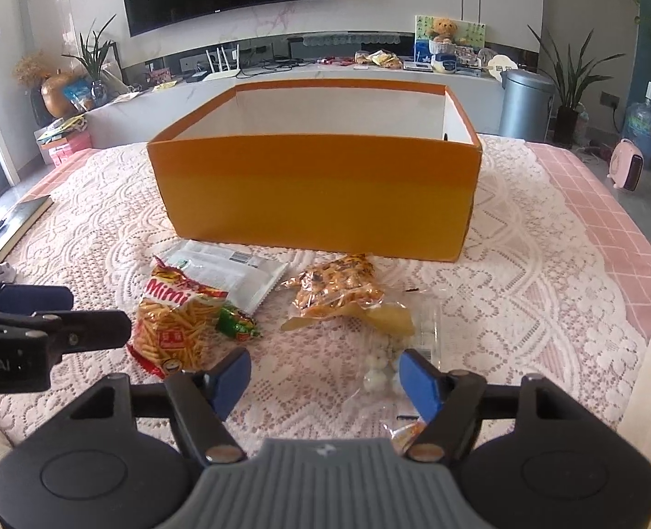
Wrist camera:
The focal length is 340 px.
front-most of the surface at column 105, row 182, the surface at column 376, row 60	The surface at column 105, row 182
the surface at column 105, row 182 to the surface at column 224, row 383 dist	22.3 inches
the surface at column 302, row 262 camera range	12.4 inches
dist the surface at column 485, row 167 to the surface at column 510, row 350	12.3 inches
